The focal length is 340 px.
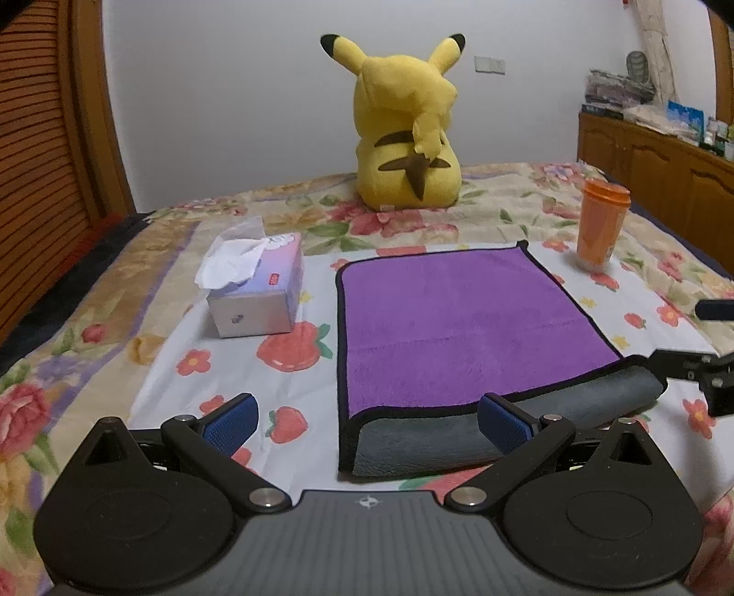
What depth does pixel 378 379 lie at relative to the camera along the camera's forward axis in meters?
0.30

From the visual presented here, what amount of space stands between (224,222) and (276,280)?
48.6 cm

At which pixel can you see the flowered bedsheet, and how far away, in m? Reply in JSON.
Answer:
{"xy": [99, 374], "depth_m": 0.320}

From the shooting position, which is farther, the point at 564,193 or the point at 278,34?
the point at 278,34

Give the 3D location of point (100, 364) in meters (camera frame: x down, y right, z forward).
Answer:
(0.060, -0.350, 0.336)

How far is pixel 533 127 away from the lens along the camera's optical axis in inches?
59.74

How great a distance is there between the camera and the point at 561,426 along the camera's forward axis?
0.09 meters

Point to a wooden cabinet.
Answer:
(661, 161)

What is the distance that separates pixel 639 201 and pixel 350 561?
1846mm

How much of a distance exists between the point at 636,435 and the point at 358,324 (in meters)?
0.31

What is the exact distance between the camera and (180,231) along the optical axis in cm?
67.2

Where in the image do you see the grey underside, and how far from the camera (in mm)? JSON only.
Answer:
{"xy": [459, 440], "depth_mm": 231}

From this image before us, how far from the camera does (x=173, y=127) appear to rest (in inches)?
51.68

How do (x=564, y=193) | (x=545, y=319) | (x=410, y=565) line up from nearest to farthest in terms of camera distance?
(x=410, y=565) → (x=545, y=319) → (x=564, y=193)

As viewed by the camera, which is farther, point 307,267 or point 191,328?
point 307,267

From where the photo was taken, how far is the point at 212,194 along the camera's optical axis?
156.9 cm

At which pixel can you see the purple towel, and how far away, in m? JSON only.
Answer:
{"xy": [459, 321], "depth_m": 0.362}

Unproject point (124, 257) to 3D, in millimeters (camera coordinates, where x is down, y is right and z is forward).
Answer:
(-124, -509, 560)

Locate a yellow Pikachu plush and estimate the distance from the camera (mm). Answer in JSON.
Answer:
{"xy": [408, 133], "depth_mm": 629}

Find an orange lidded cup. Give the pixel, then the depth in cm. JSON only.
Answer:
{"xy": [599, 225], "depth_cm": 39.9}

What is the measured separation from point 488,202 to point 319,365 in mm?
610

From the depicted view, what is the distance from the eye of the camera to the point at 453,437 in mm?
233

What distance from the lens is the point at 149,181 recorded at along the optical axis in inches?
57.36
